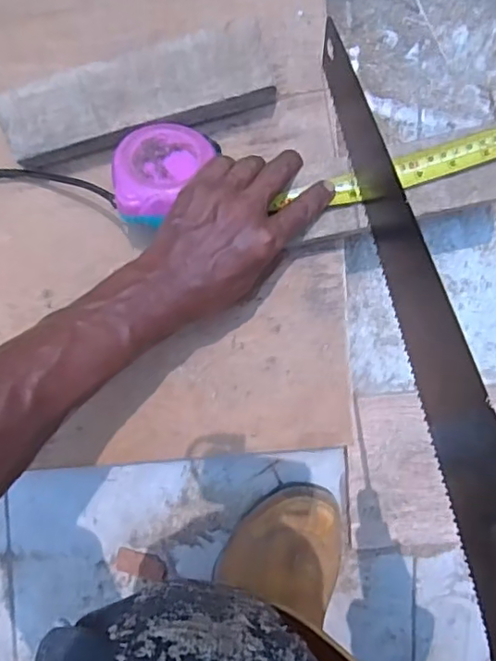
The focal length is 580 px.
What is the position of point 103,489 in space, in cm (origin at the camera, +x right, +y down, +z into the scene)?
(-14.1, 15.7, 56.4)

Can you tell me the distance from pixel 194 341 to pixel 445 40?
35.5 cm

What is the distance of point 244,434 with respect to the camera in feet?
1.592

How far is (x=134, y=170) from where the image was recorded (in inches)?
16.21

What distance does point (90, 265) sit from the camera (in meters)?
0.481

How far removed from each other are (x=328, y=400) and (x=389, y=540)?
0.556 ft

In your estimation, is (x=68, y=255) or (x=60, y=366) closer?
(x=60, y=366)

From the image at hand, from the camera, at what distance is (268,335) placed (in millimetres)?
480

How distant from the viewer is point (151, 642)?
7.38 inches

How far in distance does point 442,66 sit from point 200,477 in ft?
1.464

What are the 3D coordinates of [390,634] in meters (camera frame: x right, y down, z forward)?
(0.144, 0.307, 0.563)

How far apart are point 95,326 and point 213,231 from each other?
9.6cm

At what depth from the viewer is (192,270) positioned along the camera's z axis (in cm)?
37.8

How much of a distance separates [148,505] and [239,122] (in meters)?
0.365

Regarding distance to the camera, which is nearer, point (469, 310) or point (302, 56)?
point (302, 56)

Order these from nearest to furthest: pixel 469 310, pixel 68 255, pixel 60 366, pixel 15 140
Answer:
1. pixel 60 366
2. pixel 15 140
3. pixel 68 255
4. pixel 469 310

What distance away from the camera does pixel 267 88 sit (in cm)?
43.3

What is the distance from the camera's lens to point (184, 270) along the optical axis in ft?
1.244

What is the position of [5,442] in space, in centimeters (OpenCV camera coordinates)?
(-12.9, 6.0, 31.0)

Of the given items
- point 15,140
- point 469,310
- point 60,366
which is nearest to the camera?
point 60,366

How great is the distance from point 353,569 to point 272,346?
0.250 metres

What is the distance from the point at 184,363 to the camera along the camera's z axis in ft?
1.577
